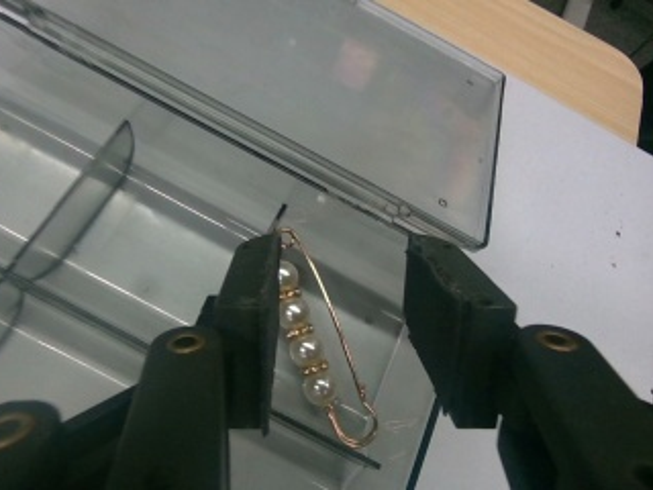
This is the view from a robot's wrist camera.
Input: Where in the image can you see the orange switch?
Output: not in view
